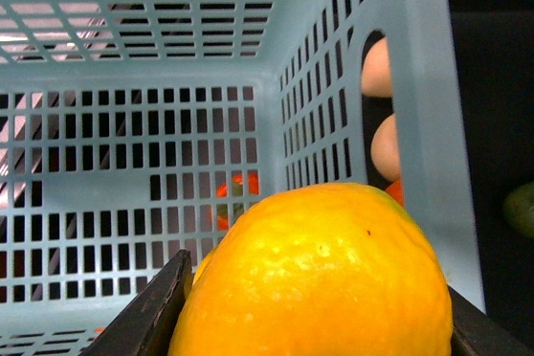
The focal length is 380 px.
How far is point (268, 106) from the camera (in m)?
0.344
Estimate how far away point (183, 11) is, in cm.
25.8
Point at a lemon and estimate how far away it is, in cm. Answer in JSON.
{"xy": [313, 300], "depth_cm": 6.2}
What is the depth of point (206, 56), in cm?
32.4
